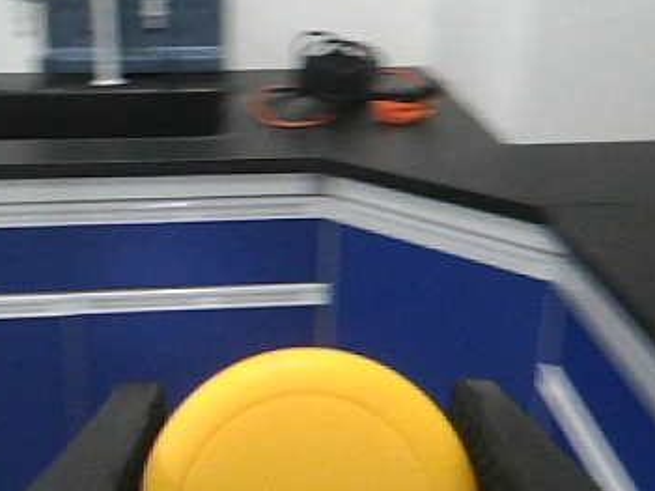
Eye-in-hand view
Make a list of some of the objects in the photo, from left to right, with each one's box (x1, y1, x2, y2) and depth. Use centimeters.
- blue cabinet: [77, 306, 317, 424], 150.1 cm
- orange cable: [244, 67, 439, 129], 177.3 cm
- blue cabinet: [336, 226, 545, 405], 134.1 cm

